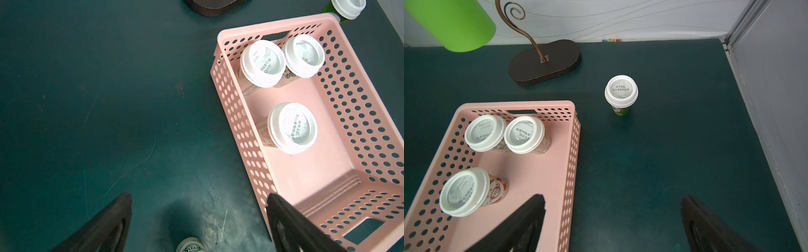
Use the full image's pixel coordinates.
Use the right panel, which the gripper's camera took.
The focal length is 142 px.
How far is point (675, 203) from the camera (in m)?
0.28
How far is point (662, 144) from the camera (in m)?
0.33
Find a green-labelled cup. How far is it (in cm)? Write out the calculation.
Location: (621, 91)
Edge pixels: (611, 78), (631, 105)
Span in the image = √((631 − 611)² + (105 − 78)²) = 34 px
True span ≈ 7.2 cm
Depth = focal length × true span / span in the image = 142 × 7.2 / 34 = 30.1 cm
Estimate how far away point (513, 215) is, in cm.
7.7
